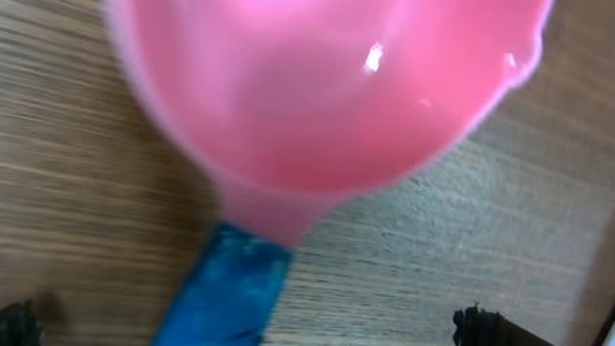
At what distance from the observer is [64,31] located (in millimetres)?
84

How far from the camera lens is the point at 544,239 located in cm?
16.3

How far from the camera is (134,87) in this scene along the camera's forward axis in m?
0.093

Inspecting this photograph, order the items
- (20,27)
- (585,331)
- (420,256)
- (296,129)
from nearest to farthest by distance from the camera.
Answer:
1. (20,27)
2. (296,129)
3. (420,256)
4. (585,331)

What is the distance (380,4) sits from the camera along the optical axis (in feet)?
0.349

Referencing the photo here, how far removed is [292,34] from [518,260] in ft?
0.368

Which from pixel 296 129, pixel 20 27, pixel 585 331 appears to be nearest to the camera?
pixel 20 27

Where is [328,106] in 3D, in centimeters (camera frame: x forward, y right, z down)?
(10.7, 0.5, -1.5)

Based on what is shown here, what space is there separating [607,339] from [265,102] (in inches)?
6.72

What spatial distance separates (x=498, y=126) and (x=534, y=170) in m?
0.024

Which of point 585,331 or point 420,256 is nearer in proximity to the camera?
point 420,256

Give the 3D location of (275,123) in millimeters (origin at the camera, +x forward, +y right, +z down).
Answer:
(102, -7, -11)

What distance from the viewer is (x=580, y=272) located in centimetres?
17.6

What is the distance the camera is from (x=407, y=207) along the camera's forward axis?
0.133 meters

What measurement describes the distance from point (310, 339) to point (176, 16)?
0.093m

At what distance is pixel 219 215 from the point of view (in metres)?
0.108

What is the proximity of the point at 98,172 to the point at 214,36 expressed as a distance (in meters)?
0.038

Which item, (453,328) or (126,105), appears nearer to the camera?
(126,105)

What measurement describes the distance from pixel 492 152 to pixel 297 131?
70 millimetres

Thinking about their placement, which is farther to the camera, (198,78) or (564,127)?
(564,127)

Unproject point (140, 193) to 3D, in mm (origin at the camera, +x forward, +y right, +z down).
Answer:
(99, -38, 5)

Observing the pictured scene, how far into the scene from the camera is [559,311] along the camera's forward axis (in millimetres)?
177

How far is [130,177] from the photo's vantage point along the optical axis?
3.81 inches
